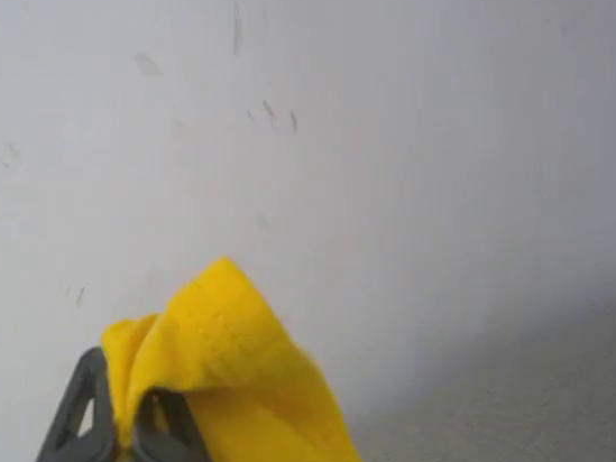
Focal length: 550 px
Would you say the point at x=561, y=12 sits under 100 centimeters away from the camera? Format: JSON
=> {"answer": true}
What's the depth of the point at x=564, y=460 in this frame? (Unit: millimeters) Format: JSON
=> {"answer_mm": 354}
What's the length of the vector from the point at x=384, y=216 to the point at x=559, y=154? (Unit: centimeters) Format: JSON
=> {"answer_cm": 17.3}
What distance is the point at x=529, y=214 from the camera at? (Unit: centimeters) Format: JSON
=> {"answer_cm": 55.1}
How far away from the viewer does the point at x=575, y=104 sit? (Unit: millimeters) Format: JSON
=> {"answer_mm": 534}
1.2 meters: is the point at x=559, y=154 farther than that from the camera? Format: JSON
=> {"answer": false}
